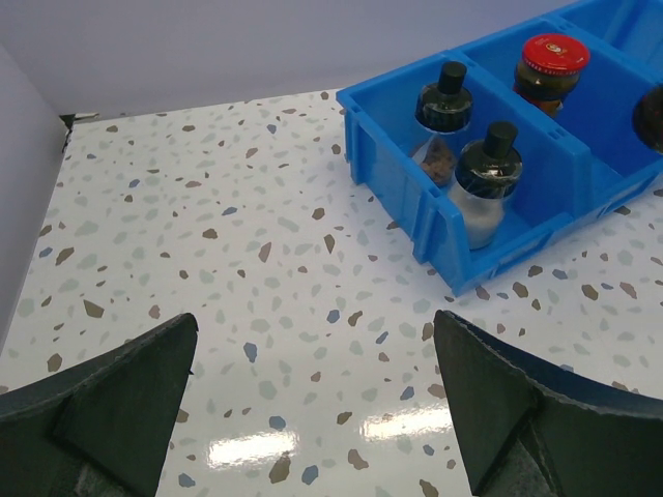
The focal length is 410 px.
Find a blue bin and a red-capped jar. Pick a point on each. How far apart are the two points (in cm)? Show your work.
Blue bin: pixel (585, 161), depth ~ 37.6 cm
Red-capped jar: pixel (553, 61), depth ~ 40.6 cm
Difference in the image plane ~ 10.9 cm
Depth difference = 40.6 - 37.6 = 3.0 cm
Total distance = sqrt(difference in the image plane**2 + depth difference**2) = sqrt(10.9**2 + 3.0**2) = 11.3 cm
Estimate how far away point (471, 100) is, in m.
0.42
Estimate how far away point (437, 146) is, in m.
0.45
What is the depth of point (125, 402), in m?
0.10
